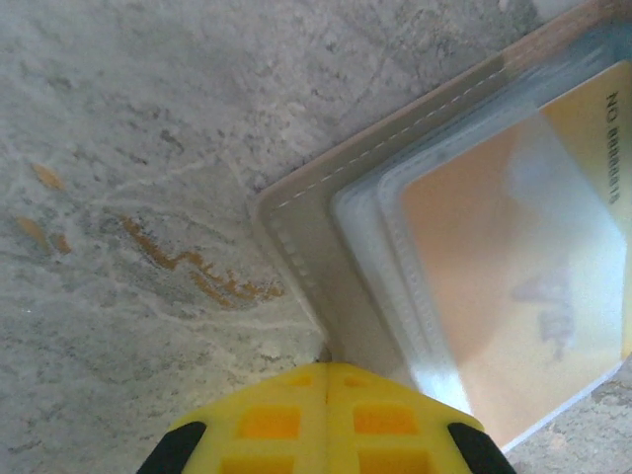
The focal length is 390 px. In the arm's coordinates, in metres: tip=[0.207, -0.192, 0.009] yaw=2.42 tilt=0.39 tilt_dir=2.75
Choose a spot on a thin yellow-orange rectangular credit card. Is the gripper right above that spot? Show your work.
Thin yellow-orange rectangular credit card: at (494, 267)
Spot straight below the gripper: (325, 381)
Error right in the picture: about 0.039 m
Error up in the picture: about 0.027 m
Picture right, in the arm's axes = (cos(yaw), sin(yaw)) = (cos(2.42), sin(2.42)) = (-0.751, 0.661)
Picture up, in the arm's axes = (-sin(yaw), cos(yaw)) = (-0.661, -0.751)
Move = error right * picture right + error up * picture up = 0.039 * (-0.751, 0.661) + 0.027 * (-0.661, -0.751) = (-0.047, 0.006) m
New position = tip + move = (0.207, -0.192) + (-0.047, 0.006) = (0.160, -0.186) m
Distance to move = sqrt((-0.047)^2 + 0.006^2) = 0.047 m
Lined up (within 0.02 m)? 0.047 >= 0.02, so no
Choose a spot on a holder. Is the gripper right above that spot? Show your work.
Holder: at (306, 247)
Spot straight below the gripper: (325, 381)
Error right in the picture: about -0.005 m
Error up in the picture: about 0.036 m
Picture right, in the arm's axes = (cos(yaw), sin(yaw)) = (cos(2.42), sin(2.42)) = (-0.751, 0.661)
Picture up, in the arm's axes = (-sin(yaw), cos(yaw)) = (-0.661, -0.751)
Move = error right * picture right + error up * picture up = -0.005 * (-0.751, 0.661) + 0.036 * (-0.661, -0.751) = (-0.020, -0.030) m
New position = tip + move = (0.207, -0.192) + (-0.020, -0.030) = (0.187, -0.222) m
Distance to move = sqrt((-0.020)^2 + (-0.030)^2) = 0.036 m
Lined up (within 0.02 m)? 0.036 >= 0.02, so no
